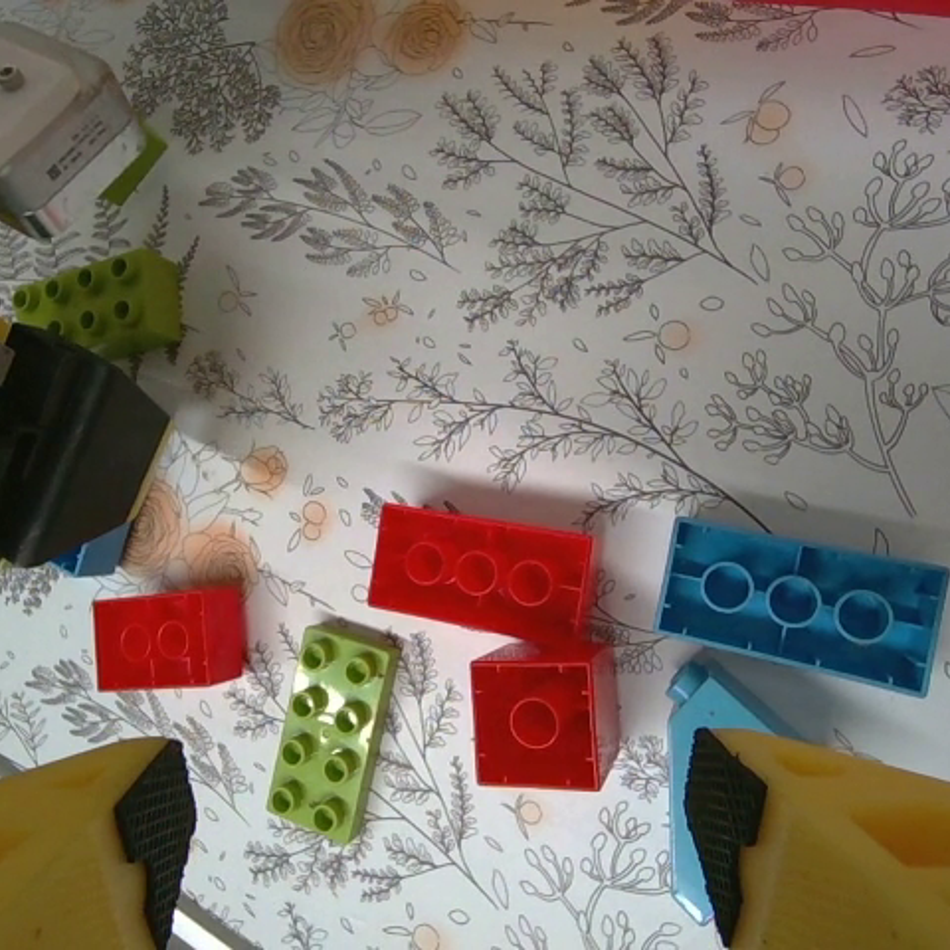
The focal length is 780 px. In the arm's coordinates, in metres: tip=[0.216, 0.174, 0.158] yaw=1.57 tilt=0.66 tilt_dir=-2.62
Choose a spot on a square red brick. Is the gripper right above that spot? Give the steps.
Square red brick: pixel (543, 717)
Where the gripper would land: (589, 664)
Gap right in the image ≈ -0.012 m
Gap up in the image ≈ -0.013 m
Image right, in the arm's axes = (cos(yaw), sin(yaw)) = (cos(1.57), sin(1.57)) = (0.001, 1.000)
Image up, in the arm's axes = (-sin(yaw), cos(yaw)) = (-1.000, 0.001)
Move = gap right × image right + gap up × image up = -0.012 × (0.001, 1.000) + (-0.013) × (-1.000, 0.001) = (0.013, -0.012) m
Target = tip + move = (0.216, 0.174) + (0.013, -0.012) = (0.229, 0.162) m
Length of the move = √(0.013² + (-0.012)²) = 0.018 m
Lined up (within 0.02 m)? 0.018 < 0.02, so yes
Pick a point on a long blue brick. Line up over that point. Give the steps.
Long blue brick: pixel (804, 604)
Where the gripper would land: (589, 664)
Gap right in the image ≈ 0.052 m
Gap up in the image ≈ 0.014 m
Image right, in the arm's axes = (cos(yaw), sin(yaw)) = (cos(1.57), sin(1.57)) = (0.001, 1.000)
Image up, in the arm's axes = (-sin(yaw), cos(yaw)) = (-1.000, 0.001)
Move = gap right × image right + gap up × image up = 0.052 × (0.001, 1.000) + 0.014 × (-1.000, 0.001) = (-0.014, 0.052) m
Target = tip + move = (0.216, 0.174) + (-0.014, 0.052) = (0.202, 0.226) m
Length of the move = √((-0.014)² + 0.052²) = 0.054 m
Lined up already (within 0.02 m)? 0.054 ≥ 0.02, so no
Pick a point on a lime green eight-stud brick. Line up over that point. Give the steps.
Lime green eight-stud brick: pixel (331, 723)
Where the gripper would land: (589, 664)
Gap right in the image ≈ -0.088 m
Gap up in the image ≈ -0.024 m
Image right, in the arm's axes = (cos(yaw), sin(yaw)) = (cos(1.57), sin(1.57)) = (0.001, 1.000)
Image up, in the arm's axes = (-sin(yaw), cos(yaw)) = (-1.000, 0.001)
Move = gap right × image right + gap up × image up = -0.088 × (0.001, 1.000) + (-0.024) × (-1.000, 0.001) = (0.024, -0.088) m
Target = tip + move = (0.216, 0.174) + (0.024, -0.088) = (0.240, 0.086) m
Length of the move = √(0.024² + (-0.088)²) = 0.091 m
Lined up already (within 0.02 m)? 0.091 ≥ 0.02, so no
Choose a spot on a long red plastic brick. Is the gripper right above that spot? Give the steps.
Long red plastic brick: pixel (483, 569)
Where the gripper would land: (589, 664)
Gap right in the image ≈ -0.032 m
Gap up in the image ≈ 0.025 m
Image right, in the arm's axes = (cos(yaw), sin(yaw)) = (cos(1.57), sin(1.57)) = (0.001, 1.000)
Image up, in the arm's axes = (-sin(yaw), cos(yaw)) = (-1.000, 0.001)
Move = gap right × image right + gap up × image up = -0.032 × (0.001, 1.000) + 0.025 × (-1.000, 0.001) = (-0.025, -0.032) m
Target = tip + move = (0.216, 0.174) + (-0.025, -0.032) = (0.191, 0.142) m
Length of the move = √((-0.025)² + (-0.032)²) = 0.041 m
Lined up (within 0.02 m)? 0.041 ≥ 0.02, so no
